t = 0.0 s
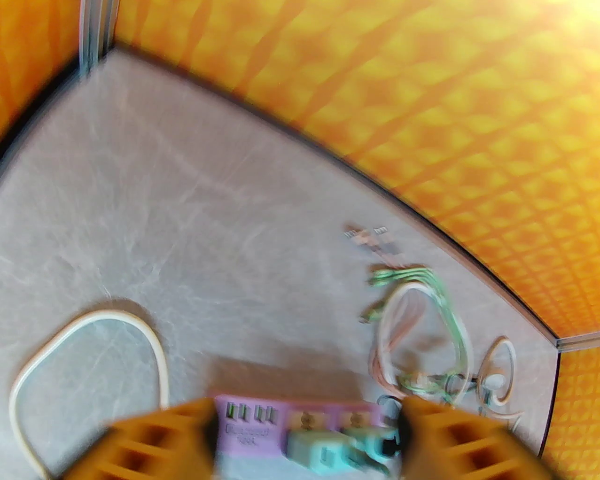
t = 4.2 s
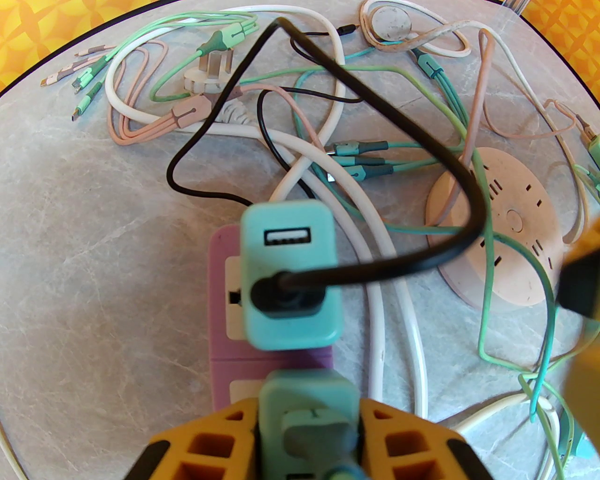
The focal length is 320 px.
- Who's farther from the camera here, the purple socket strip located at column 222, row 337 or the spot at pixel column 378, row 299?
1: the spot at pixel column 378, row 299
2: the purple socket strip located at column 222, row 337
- 1: the spot at pixel column 378, row 299
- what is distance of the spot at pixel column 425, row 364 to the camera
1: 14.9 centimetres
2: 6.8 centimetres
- 1: 14.9 centimetres
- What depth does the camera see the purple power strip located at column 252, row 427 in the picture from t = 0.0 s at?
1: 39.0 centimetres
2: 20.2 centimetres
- 2: 20.2 centimetres
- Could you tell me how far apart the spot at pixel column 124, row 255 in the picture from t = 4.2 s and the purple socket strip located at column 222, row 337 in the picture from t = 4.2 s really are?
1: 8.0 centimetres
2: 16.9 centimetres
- 1: 8.0 centimetres
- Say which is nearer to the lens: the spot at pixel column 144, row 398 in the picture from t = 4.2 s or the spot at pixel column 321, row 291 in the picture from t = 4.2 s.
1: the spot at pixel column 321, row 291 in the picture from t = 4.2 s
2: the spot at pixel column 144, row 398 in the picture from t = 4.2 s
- 1: the spot at pixel column 321, row 291 in the picture from t = 4.2 s
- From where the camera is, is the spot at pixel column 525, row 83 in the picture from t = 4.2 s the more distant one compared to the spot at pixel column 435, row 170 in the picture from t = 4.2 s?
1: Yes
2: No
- 1: Yes
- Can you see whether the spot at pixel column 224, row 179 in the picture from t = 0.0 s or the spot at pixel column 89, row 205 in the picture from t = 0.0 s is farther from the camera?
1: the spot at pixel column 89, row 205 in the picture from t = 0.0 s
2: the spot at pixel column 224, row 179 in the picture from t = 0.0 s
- 2: the spot at pixel column 224, row 179 in the picture from t = 0.0 s
